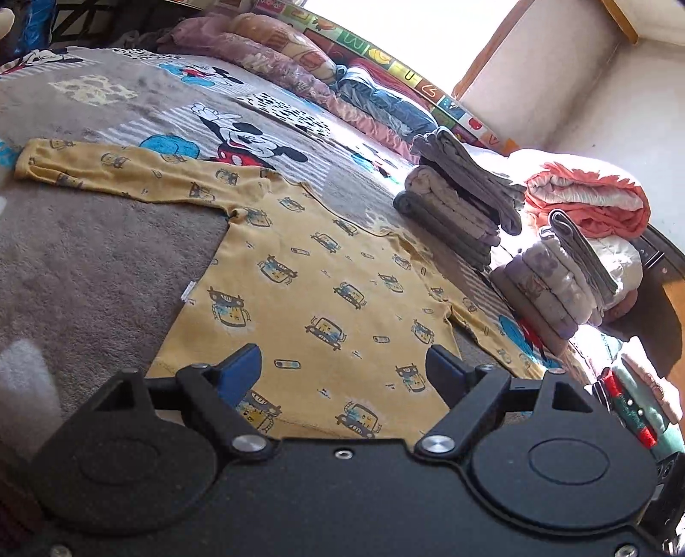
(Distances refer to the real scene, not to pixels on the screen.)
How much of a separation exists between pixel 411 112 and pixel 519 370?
1217mm

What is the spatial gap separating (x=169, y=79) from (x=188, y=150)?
0.388m

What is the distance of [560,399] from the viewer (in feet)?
0.259

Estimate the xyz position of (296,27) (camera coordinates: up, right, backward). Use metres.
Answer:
(1.323, -0.255, -1.307)

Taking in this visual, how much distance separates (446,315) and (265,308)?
23.4 centimetres

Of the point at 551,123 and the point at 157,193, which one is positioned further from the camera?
the point at 551,123

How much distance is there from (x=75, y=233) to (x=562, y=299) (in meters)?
0.733

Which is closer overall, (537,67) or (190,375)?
(190,375)

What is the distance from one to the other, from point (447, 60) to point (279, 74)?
100.0cm

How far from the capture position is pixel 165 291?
0.189 metres

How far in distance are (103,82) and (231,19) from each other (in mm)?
1137

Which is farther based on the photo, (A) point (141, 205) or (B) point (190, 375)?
(A) point (141, 205)

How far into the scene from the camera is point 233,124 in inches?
19.81

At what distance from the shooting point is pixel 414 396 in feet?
0.821

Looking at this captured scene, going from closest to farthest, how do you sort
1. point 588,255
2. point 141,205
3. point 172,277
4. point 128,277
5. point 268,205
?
1. point 128,277
2. point 172,277
3. point 141,205
4. point 268,205
5. point 588,255

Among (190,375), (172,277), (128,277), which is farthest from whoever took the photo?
(172,277)

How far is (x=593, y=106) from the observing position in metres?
1.362

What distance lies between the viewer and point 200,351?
173mm

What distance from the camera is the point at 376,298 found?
1.059 ft

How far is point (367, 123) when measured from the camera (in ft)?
3.957

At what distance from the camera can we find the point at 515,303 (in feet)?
1.949

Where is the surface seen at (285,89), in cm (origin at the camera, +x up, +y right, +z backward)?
(74.7, -23.6, -111.0)

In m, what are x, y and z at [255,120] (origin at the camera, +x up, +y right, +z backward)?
(0.318, -0.181, -0.579)
